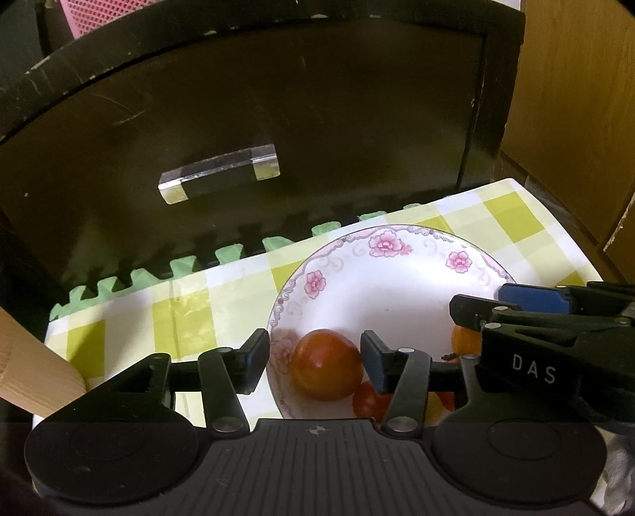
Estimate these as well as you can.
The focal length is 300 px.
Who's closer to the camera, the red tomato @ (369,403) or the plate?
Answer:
The red tomato.
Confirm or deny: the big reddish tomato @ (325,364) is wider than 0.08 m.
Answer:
No.
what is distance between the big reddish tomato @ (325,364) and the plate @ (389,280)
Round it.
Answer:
0.09 m.
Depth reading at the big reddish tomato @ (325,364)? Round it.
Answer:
0.15 m.
